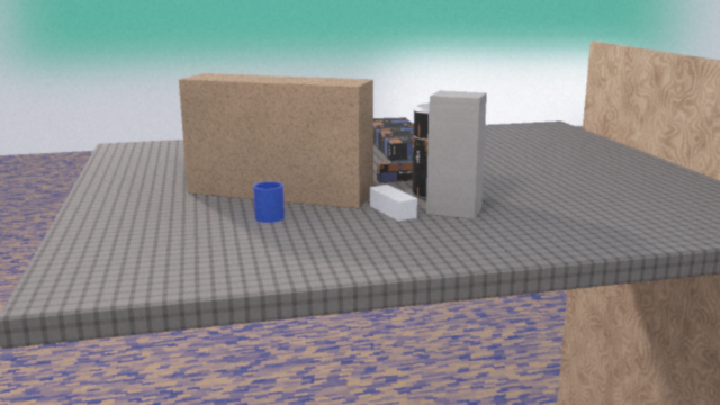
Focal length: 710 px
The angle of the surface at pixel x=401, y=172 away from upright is 0 deg.
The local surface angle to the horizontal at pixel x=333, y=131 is 90 deg.
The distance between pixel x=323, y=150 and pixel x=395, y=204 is 0.119 metres.
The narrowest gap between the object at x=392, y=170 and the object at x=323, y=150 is 0.056 metres.
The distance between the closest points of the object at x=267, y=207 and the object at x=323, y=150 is 0.048 metres.
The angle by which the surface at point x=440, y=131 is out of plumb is 0 deg.
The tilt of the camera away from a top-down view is 73 deg.
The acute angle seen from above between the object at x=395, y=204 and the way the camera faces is 29 deg.
